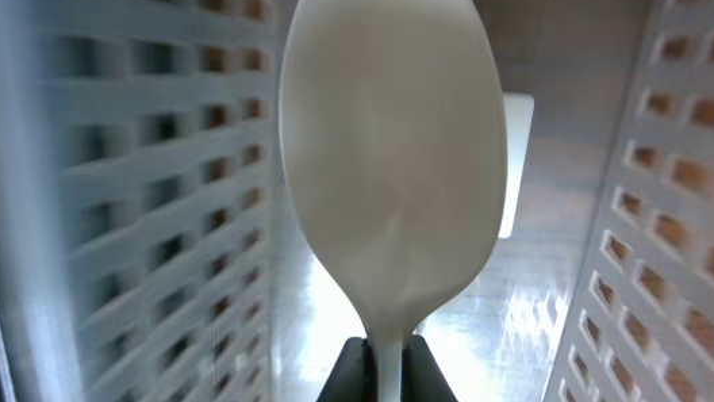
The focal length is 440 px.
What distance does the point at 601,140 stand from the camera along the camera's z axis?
126 mm

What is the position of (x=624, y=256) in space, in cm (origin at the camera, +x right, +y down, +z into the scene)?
(7.3, 1.5, 11.5)

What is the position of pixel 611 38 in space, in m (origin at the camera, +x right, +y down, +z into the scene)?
(0.070, -0.045, 0.118)

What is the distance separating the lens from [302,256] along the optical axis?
0.153m

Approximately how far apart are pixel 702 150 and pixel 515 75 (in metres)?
0.052

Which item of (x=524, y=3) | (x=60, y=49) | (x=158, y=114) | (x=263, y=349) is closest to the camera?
(x=60, y=49)

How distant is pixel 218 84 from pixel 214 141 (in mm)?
14

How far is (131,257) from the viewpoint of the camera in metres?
0.087

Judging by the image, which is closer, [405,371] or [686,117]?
[405,371]

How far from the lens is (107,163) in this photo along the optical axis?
7.8cm

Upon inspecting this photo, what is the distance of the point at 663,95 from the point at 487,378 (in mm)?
109

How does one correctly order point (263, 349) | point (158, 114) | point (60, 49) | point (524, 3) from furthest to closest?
1. point (263, 349)
2. point (524, 3)
3. point (158, 114)
4. point (60, 49)

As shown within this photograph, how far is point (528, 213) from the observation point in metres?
0.136

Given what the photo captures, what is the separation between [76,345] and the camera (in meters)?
0.076

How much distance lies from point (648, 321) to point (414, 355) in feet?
0.204

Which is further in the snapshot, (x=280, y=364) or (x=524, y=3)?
(x=280, y=364)

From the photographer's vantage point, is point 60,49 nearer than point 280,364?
Yes

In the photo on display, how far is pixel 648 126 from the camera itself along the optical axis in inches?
4.40

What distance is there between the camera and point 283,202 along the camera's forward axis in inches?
5.84

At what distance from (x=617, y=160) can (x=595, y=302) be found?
0.141ft

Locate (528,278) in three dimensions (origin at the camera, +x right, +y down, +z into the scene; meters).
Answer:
(0.057, 0.026, 0.143)

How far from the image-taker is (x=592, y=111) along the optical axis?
12.5 cm
